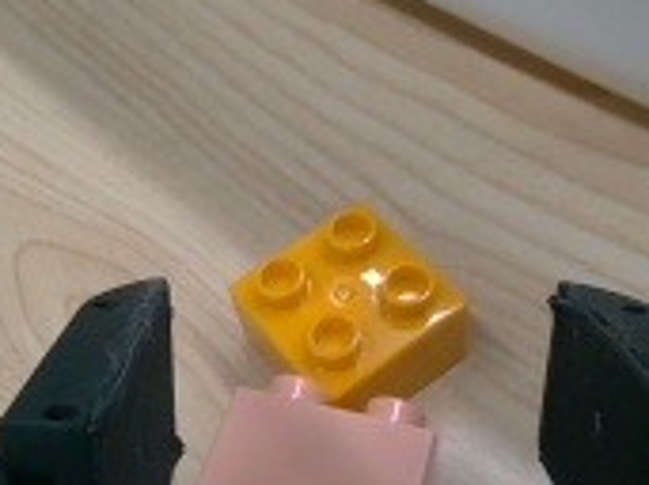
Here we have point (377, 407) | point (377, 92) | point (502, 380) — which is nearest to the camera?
point (377, 407)

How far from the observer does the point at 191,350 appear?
168 millimetres

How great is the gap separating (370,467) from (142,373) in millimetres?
42

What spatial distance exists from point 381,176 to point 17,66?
4.43 inches

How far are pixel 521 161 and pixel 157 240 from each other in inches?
3.29

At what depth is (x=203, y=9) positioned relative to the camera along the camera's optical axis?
0.775ft

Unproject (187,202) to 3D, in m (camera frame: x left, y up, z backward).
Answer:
(0.032, 0.009, -0.192)

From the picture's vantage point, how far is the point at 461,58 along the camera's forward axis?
0.691 ft

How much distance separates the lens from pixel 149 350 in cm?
9.2

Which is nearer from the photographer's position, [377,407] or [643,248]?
[377,407]

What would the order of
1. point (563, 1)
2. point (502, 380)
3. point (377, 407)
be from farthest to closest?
point (563, 1)
point (502, 380)
point (377, 407)

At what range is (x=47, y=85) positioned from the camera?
225 mm

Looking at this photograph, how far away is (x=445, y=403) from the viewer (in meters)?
0.154

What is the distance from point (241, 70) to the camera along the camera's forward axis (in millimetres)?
218

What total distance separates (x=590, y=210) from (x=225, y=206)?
0.080 m

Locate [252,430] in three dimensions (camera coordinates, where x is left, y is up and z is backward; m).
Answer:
(0.011, -0.028, -0.120)

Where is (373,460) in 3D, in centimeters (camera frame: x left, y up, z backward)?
(-0.7, -3.1, -11.5)

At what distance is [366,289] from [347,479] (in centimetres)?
4.2

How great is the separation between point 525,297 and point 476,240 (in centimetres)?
1.7

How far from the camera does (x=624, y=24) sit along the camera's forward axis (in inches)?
6.61

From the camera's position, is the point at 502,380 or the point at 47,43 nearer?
the point at 502,380

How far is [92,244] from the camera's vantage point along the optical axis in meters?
0.189
